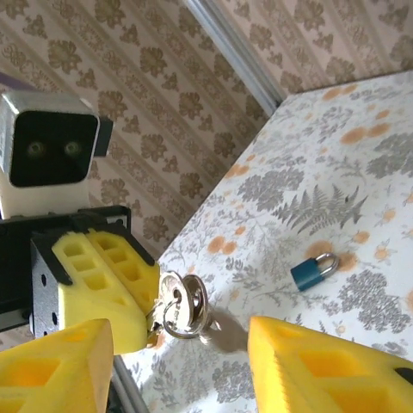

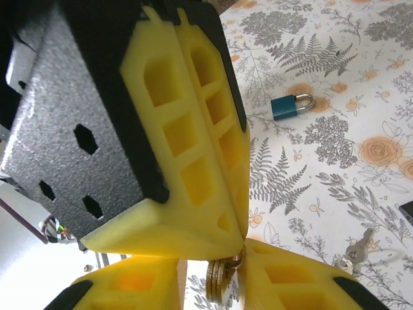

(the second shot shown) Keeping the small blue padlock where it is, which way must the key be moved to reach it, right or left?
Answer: Left.
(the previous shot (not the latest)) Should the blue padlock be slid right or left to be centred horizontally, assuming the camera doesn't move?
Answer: Left.
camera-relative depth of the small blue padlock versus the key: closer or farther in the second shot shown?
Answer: Farther.
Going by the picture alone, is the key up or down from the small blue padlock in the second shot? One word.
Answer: Down.
